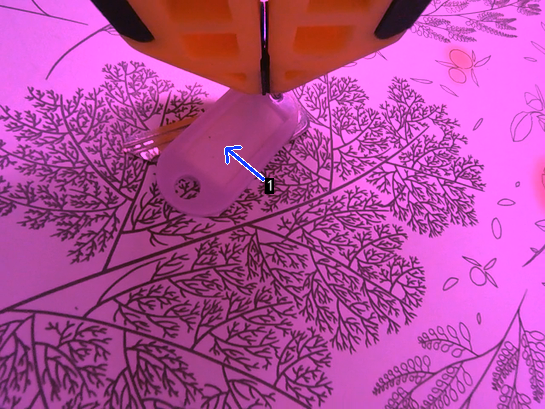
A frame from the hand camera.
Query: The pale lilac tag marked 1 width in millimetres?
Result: 23 mm
